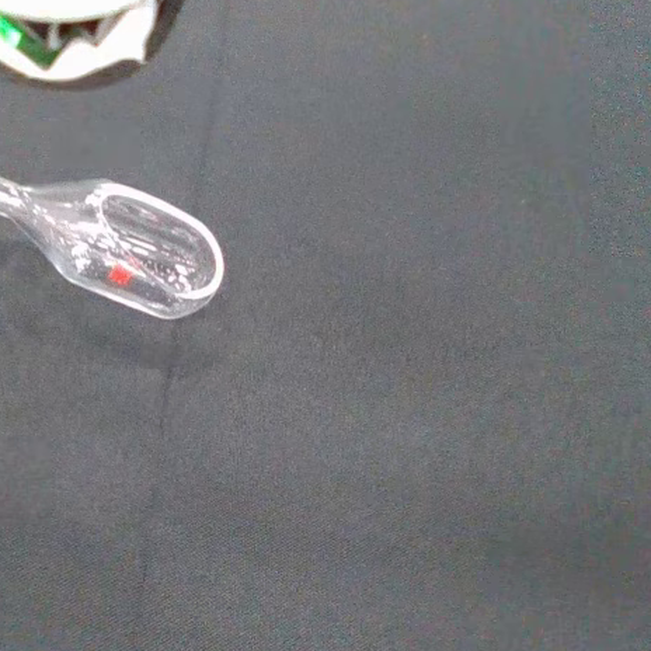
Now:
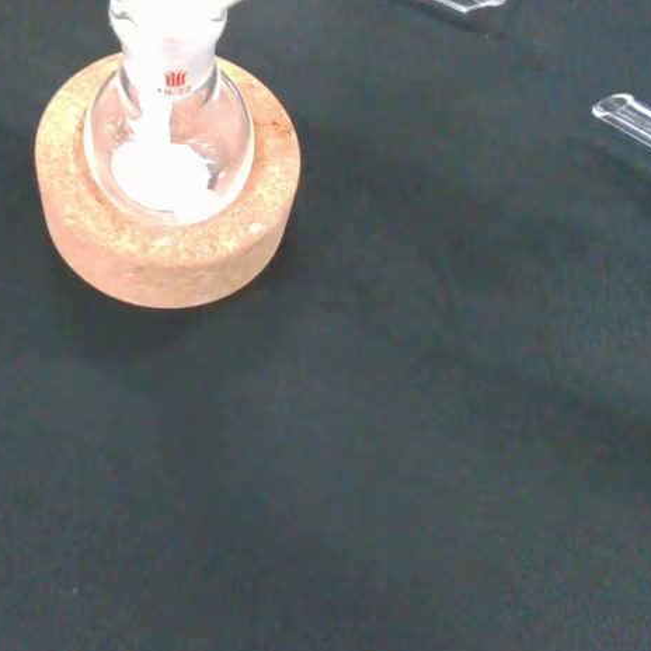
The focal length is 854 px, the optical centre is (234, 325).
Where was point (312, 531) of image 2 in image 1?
out of view
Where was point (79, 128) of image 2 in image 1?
out of view
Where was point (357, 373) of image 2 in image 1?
out of view
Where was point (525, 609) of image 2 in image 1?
out of view
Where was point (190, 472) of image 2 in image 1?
out of view
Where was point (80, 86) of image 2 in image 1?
out of view
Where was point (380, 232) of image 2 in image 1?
out of view
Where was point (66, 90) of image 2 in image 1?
out of view
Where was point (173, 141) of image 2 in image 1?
out of view
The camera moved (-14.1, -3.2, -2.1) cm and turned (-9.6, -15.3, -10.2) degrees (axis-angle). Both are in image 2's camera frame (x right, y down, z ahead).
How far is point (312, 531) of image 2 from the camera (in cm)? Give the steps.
Match in image 1: out of view, so can't triangulate
Depth by eye ≈ 24.2 cm
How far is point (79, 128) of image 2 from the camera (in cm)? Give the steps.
Match in image 1: out of view, so can't triangulate
Depth by eye ≈ 25.4 cm
